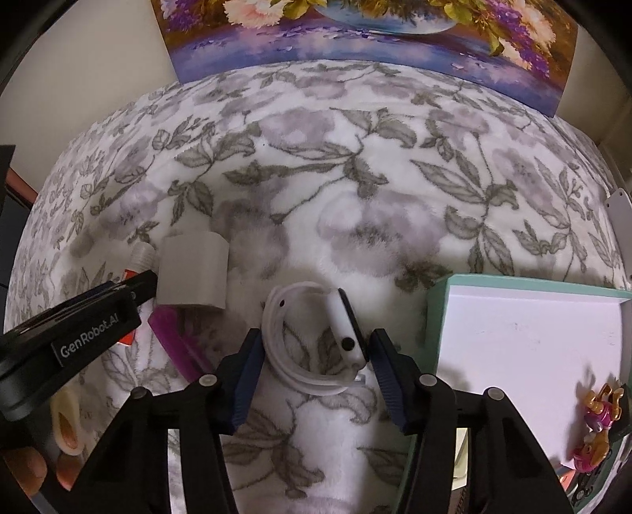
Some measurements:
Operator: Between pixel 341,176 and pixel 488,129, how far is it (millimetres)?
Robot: I'd say 169 millimetres.
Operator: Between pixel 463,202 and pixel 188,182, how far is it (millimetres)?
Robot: I'd say 209 millimetres.
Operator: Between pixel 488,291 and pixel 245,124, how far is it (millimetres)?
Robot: I'd say 229 millimetres.
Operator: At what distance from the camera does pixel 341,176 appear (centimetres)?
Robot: 15.4 centimetres or so.
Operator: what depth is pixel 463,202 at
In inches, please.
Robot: 5.5 inches, roughly.
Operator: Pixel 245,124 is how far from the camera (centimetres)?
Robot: About 18.5 centimetres from the camera.
